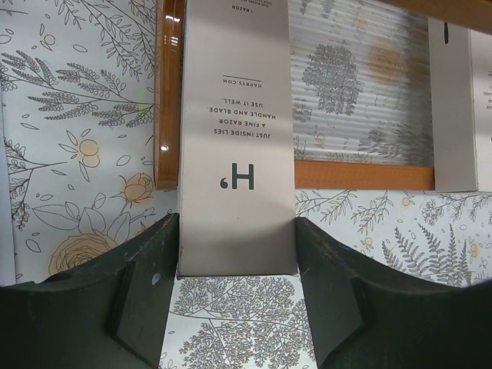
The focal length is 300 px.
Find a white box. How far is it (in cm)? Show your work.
Position in the image: (238, 232)
Edge pixels: (181, 137), (292, 137)
Span in pixels = 292 - 181 = 111 px
Actual span ≈ 5.4 cm
Distance from the camera = focal length · actual span / span in pixels = 300 · 5.4 / 111 = 14.6 cm
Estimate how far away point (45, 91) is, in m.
0.177
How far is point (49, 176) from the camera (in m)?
0.176
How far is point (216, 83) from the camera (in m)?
0.144
